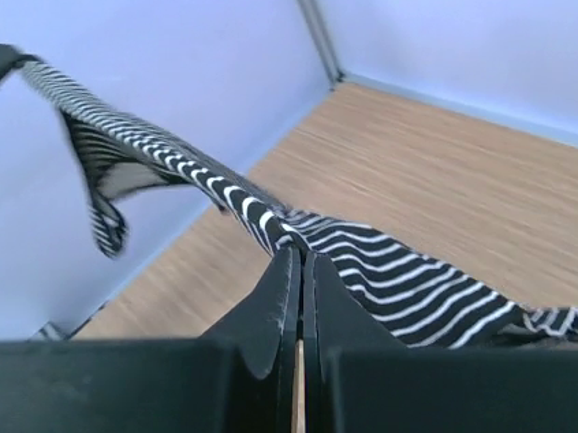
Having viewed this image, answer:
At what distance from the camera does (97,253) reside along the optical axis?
94.6cm

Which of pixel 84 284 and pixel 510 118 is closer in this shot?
pixel 510 118

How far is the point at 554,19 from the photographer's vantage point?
0.66 metres

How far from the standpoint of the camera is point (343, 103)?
1.02m

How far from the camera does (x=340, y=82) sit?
3.671ft

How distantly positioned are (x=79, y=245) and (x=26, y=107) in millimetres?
250

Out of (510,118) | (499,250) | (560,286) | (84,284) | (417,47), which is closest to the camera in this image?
(560,286)

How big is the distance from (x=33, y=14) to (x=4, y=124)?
161 mm

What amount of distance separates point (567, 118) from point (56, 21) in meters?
0.75

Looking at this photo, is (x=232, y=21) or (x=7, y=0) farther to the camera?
(x=232, y=21)

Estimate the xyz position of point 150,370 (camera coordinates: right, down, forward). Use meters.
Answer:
(-0.009, 0.010, 0.035)

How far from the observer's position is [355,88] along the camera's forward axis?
103.2 cm

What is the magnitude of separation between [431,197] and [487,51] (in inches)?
9.31

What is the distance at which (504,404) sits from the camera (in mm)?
32

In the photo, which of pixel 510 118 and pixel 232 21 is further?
pixel 232 21

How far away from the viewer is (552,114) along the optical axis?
30.39 inches

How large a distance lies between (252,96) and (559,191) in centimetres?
57.3

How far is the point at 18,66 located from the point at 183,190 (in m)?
0.60

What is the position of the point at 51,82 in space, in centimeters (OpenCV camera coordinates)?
(-16.4, -9.3, 37.1)

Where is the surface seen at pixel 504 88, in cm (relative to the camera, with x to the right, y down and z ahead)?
(33.5, -19.9, 80.5)

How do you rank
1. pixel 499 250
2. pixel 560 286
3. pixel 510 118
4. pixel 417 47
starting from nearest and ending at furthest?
pixel 560 286 → pixel 499 250 → pixel 510 118 → pixel 417 47

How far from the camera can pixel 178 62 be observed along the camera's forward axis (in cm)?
89.8

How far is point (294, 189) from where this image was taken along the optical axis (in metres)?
0.91
